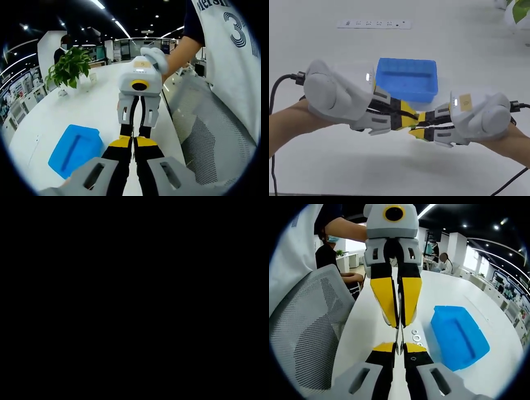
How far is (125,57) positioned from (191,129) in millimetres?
6311

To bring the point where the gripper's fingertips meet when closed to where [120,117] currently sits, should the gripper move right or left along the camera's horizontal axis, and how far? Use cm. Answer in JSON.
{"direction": "left", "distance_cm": 2.7}

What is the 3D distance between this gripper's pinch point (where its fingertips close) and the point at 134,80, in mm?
84

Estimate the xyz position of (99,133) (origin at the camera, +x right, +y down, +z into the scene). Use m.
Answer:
(-0.110, 0.120, 0.260)

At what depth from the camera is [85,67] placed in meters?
0.502

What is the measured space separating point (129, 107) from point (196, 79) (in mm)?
247

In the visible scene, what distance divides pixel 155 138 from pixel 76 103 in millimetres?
463

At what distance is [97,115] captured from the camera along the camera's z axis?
34.0 centimetres

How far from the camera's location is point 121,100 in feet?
0.579

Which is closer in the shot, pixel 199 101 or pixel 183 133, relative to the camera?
pixel 199 101

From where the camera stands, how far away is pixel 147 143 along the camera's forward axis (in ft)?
0.291

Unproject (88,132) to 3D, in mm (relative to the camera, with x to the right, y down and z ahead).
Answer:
(-127, 99, 215)

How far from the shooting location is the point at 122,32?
438.5 centimetres

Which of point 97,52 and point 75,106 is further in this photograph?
point 97,52

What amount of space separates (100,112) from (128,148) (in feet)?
0.991

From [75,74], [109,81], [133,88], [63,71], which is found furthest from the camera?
[109,81]

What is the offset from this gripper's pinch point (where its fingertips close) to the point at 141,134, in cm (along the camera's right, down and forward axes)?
(1.5, 0.9, 3.4)

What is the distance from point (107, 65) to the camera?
67.90 inches

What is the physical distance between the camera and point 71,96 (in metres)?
0.523

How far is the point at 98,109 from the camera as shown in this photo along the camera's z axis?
374 millimetres

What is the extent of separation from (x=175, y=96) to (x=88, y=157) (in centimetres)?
36.1

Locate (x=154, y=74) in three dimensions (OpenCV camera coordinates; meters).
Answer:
(0.032, -0.034, 0.116)

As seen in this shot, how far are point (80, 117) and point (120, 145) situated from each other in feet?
1.108

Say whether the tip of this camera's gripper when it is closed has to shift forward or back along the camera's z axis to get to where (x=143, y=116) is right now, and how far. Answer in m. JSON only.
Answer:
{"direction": "forward", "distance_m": 0.050}

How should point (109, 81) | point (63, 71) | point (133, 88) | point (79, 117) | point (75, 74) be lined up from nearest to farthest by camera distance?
point (133, 88) < point (79, 117) < point (63, 71) < point (75, 74) < point (109, 81)

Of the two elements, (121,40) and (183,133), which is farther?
(121,40)

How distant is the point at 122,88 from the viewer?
0.479 ft
